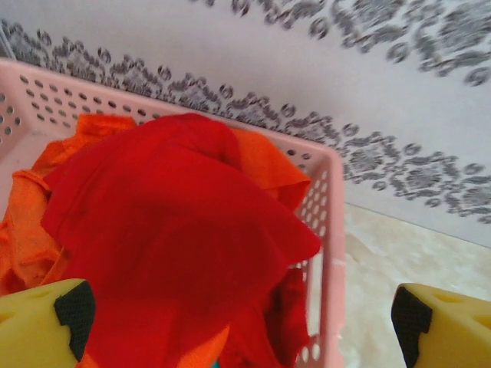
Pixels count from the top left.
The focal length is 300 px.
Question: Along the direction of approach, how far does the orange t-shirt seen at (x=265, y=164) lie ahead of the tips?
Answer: Roughly 13.6 cm

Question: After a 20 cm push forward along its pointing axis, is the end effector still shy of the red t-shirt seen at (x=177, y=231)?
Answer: Nope

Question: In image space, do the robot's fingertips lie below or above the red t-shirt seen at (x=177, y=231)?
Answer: Below

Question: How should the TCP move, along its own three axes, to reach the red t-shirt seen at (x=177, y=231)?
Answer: Left 3.5 cm, down 2.1 cm and forward 6.6 cm

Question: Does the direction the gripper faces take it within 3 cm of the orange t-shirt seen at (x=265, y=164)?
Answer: Yep

